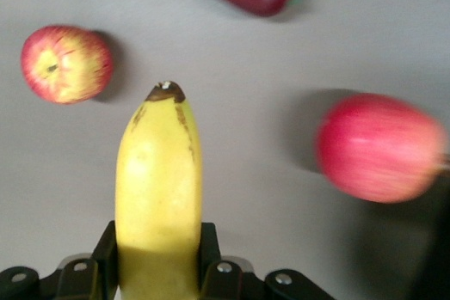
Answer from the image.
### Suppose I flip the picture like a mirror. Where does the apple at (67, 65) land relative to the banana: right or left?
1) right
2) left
1

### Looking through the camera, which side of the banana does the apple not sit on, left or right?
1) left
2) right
2

